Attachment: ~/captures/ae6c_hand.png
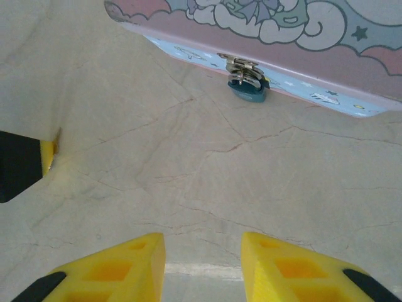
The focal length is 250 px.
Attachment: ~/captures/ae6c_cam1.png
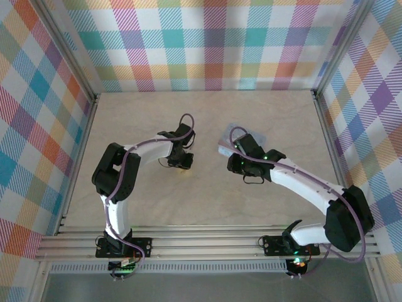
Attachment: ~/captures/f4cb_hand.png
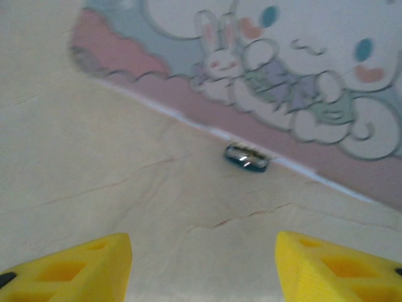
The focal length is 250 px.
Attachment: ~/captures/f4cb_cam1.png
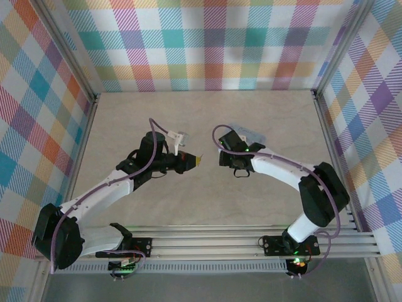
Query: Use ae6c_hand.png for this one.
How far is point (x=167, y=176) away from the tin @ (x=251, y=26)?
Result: Going straight from point (x=167, y=176) to the tin @ (x=251, y=26) covers 13.8 centimetres.
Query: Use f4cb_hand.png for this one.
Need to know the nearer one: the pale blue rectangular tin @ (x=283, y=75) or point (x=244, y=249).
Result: Between the pale blue rectangular tin @ (x=283, y=75) and point (x=244, y=249), the lens is nearest to the pale blue rectangular tin @ (x=283, y=75).
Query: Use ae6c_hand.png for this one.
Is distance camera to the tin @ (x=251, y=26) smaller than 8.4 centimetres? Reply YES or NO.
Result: NO
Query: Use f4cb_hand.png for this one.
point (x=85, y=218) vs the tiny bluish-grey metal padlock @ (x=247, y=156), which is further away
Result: Between the tiny bluish-grey metal padlock @ (x=247, y=156) and point (x=85, y=218), the one that lies farther from the camera is point (x=85, y=218).
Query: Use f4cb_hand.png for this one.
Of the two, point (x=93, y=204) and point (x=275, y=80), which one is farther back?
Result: Of point (x=93, y=204) and point (x=275, y=80), the one farther from the camera is point (x=93, y=204).
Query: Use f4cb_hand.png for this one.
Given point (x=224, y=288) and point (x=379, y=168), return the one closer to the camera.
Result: Of point (x=224, y=288) and point (x=379, y=168), the lower depth value goes to point (x=379, y=168).
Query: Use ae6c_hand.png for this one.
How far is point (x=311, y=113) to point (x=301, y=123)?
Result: Going straight from point (x=311, y=113) to point (x=301, y=123) covers 1.0 centimetres.
